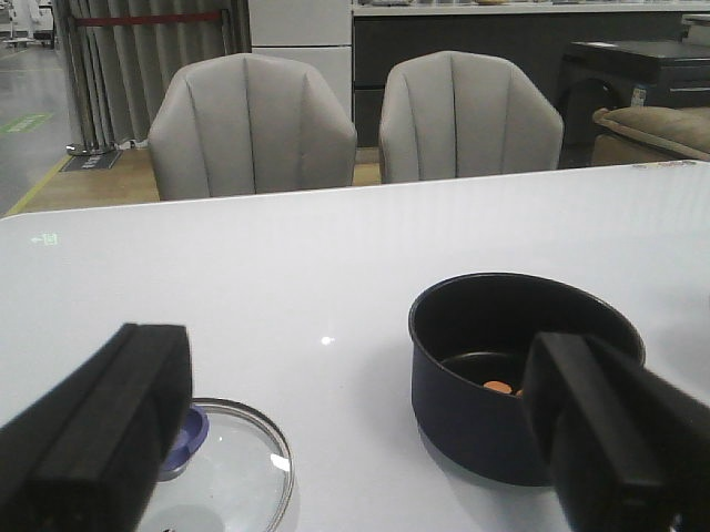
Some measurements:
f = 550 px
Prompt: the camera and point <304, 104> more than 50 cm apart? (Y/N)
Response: Y

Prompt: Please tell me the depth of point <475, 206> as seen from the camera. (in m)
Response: About 0.881 m

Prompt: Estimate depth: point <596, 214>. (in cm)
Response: About 85.4 cm

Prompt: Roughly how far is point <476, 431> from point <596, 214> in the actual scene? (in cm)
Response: About 58.4 cm

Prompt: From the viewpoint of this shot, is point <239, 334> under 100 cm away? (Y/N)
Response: Y

